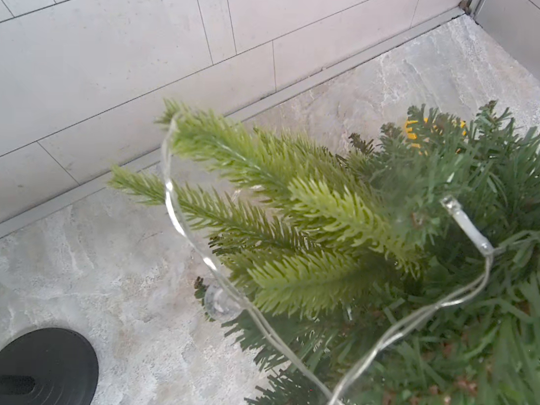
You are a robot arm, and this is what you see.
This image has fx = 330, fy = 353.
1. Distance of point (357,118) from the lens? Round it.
20 in
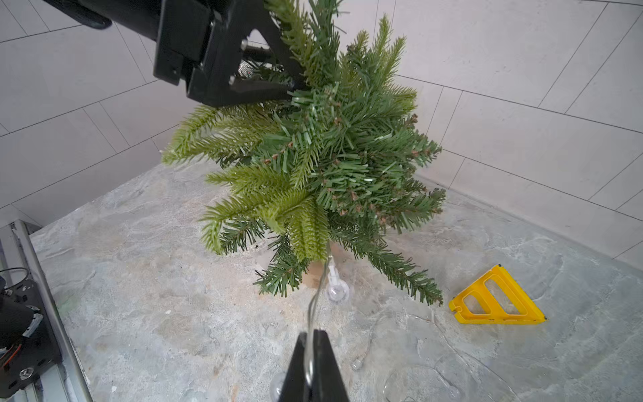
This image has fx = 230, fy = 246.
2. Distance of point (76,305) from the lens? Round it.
17 in
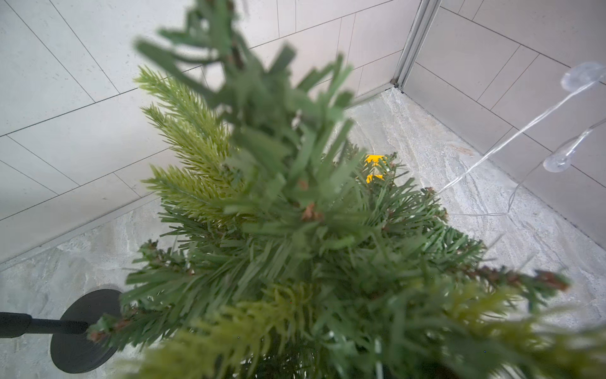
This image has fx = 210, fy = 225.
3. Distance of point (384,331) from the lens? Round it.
3 in
